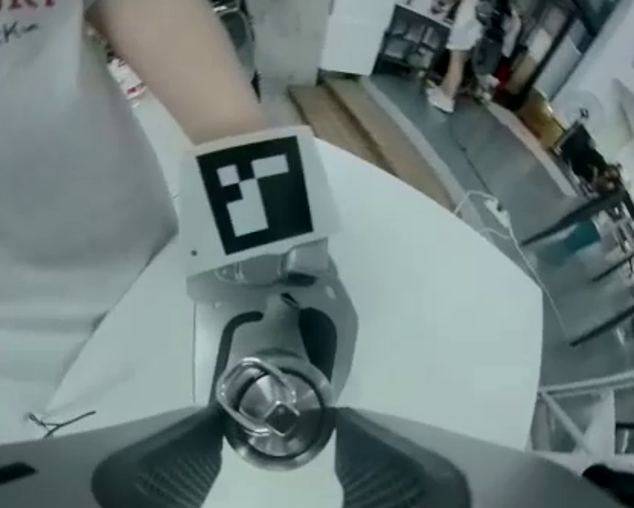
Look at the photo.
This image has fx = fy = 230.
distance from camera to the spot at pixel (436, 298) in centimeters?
29.9 centimetres
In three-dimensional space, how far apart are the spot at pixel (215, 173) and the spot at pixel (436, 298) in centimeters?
30.6 centimetres
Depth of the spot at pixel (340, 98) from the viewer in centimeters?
185.4 centimetres
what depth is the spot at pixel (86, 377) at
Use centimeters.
14.9 centimetres
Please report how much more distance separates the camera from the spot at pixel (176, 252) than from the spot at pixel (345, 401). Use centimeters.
4.0 centimetres
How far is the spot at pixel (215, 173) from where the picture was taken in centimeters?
10.2 centimetres
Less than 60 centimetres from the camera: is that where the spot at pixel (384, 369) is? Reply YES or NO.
YES
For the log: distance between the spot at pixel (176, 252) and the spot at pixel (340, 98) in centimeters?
212.4 centimetres
